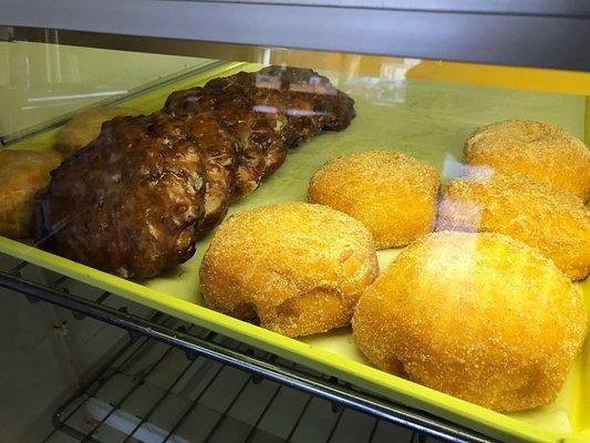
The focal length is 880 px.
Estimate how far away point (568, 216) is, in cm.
43.6
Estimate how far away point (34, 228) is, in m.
0.45
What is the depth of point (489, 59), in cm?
25.4
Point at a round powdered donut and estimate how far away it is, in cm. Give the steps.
Position in the image: (474, 320)
Edges: (361, 300), (582, 340)
Span in pixels = sqrt((582 - 361)^2 + (340 - 300)^2) = 225 px
Real span ≈ 9.5 cm
Distance = focal length * real span / span in pixels = 880 * 9.5 / 225 = 37.2 cm
